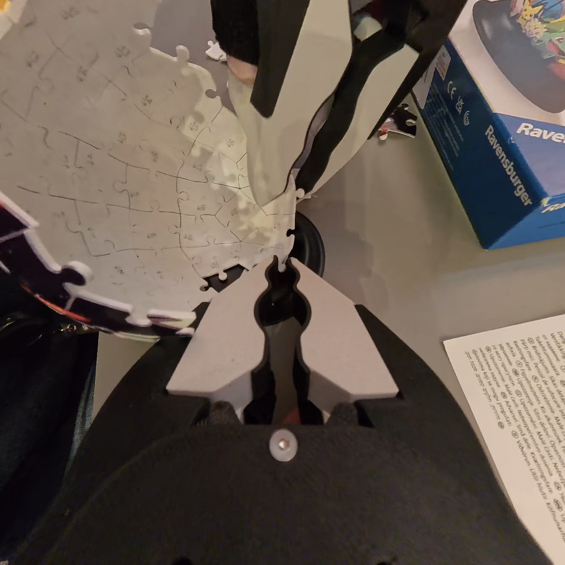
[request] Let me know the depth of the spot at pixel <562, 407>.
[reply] about 108 mm
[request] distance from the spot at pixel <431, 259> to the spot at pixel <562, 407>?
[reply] about 87 mm
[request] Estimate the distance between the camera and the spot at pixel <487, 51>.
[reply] about 116 mm
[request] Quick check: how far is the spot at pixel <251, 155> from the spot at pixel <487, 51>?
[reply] about 126 mm
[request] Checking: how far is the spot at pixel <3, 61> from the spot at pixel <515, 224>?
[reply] about 197 mm
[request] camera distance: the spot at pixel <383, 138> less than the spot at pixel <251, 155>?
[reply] no
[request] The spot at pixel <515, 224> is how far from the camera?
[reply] about 108 mm
